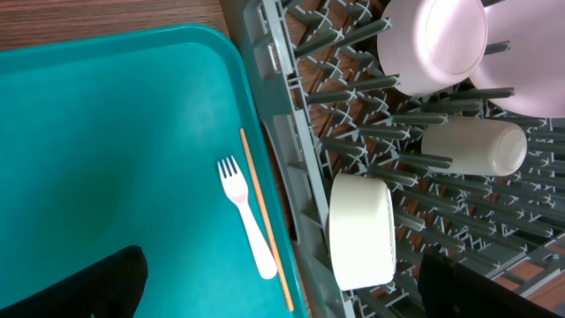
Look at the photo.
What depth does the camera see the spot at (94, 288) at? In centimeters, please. 7.0 cm
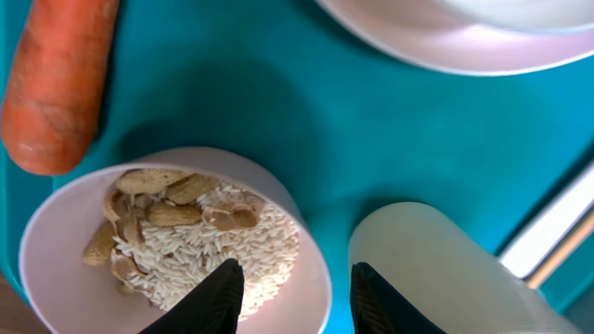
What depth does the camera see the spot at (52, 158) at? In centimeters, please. 11.7 cm
